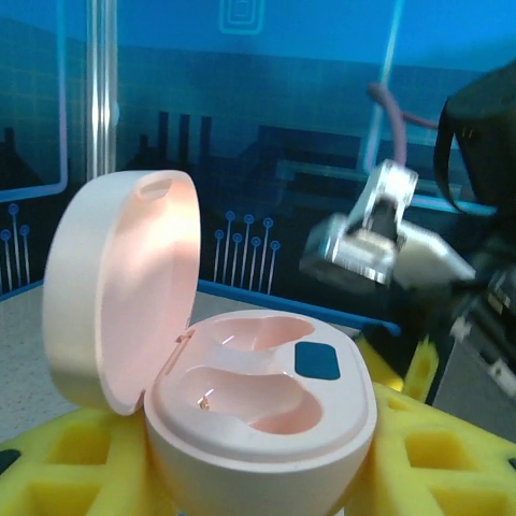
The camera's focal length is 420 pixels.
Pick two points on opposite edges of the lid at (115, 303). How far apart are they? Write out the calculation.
Real size ≈ 3.6 cm
Edge pixels: (93, 407), (143, 173)
Size in pixels = √((143 − 93)² + (407 − 173)²) = 239 px
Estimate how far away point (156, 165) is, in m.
0.794
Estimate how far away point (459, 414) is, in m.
0.165
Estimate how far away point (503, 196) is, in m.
0.217
